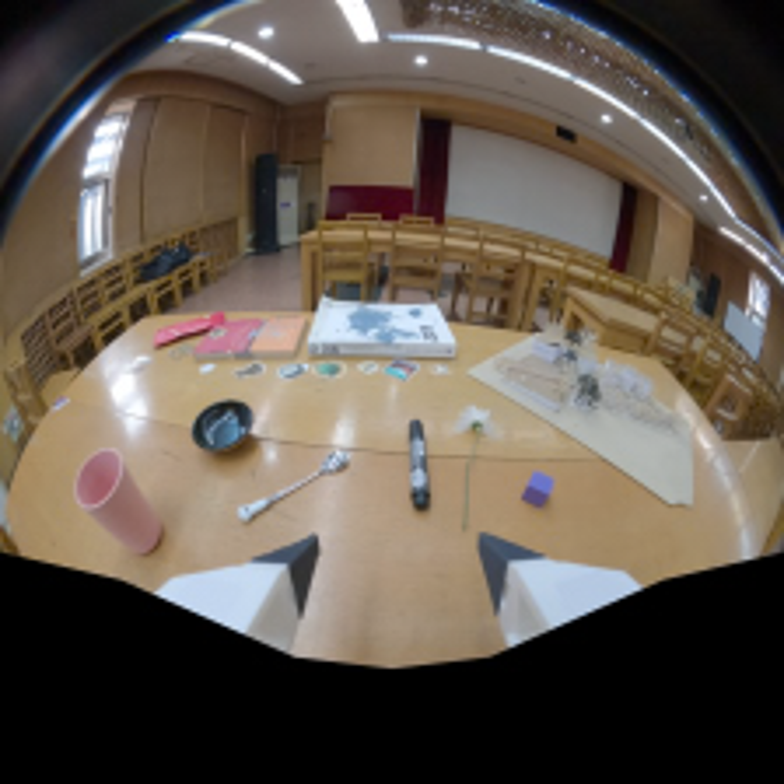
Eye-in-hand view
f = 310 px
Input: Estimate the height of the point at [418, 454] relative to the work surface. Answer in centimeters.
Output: about 2.0 centimeters
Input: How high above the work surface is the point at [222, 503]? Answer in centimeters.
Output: about 0.0 centimeters
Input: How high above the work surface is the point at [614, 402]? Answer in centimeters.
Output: about 1.7 centimeters
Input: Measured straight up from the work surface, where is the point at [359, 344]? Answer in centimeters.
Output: about 2.6 centimeters
